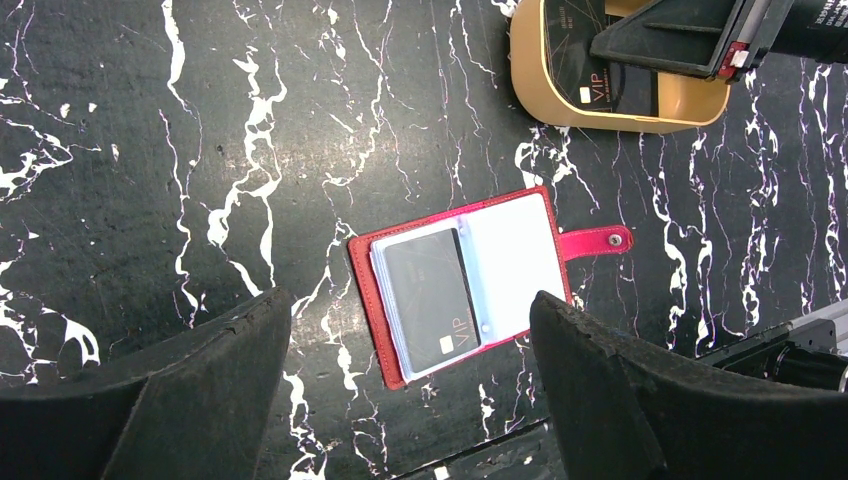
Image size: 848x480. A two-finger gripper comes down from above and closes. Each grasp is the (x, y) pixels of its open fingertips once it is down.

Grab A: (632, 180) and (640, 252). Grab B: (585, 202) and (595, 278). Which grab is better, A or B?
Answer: B

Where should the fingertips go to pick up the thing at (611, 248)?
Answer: [[585, 215], [593, 267]]

